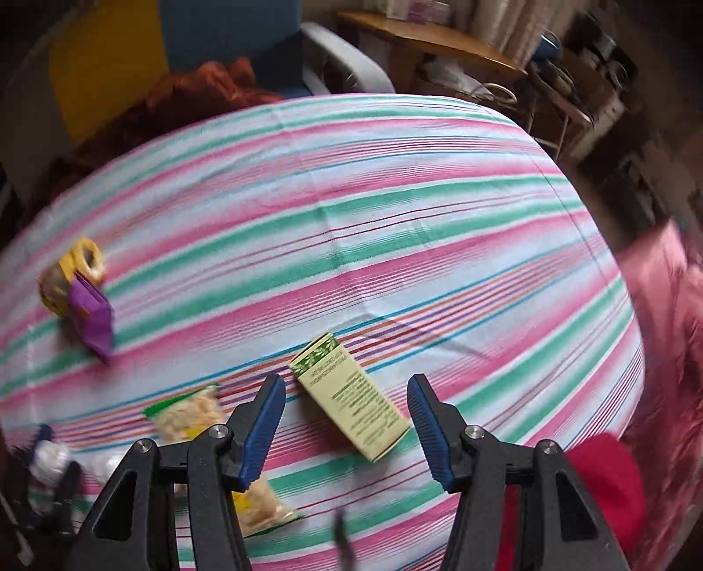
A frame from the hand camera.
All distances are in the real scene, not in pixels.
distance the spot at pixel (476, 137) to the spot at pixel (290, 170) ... 10.2in
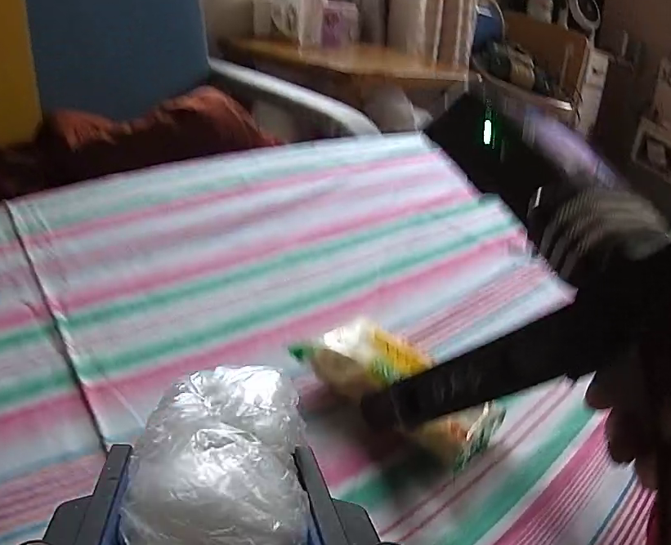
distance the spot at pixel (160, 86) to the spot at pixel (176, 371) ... 33.5in
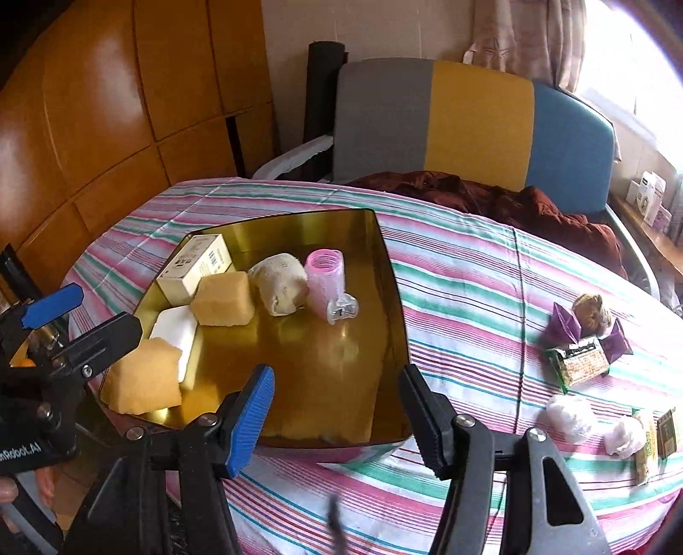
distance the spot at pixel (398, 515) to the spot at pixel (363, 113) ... 43.4in
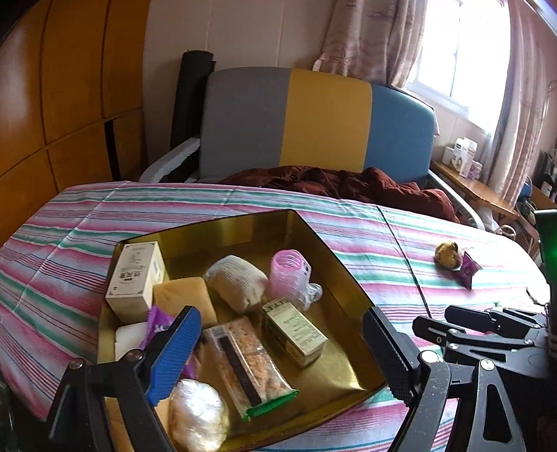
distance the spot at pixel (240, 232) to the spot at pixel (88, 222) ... 14.4in
